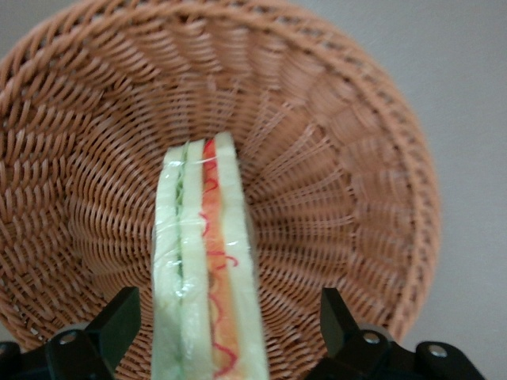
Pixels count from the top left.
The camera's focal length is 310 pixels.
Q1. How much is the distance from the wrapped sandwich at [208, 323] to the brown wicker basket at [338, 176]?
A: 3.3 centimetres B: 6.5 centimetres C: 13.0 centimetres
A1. C

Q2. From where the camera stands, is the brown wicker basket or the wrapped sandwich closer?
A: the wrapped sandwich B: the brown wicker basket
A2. A

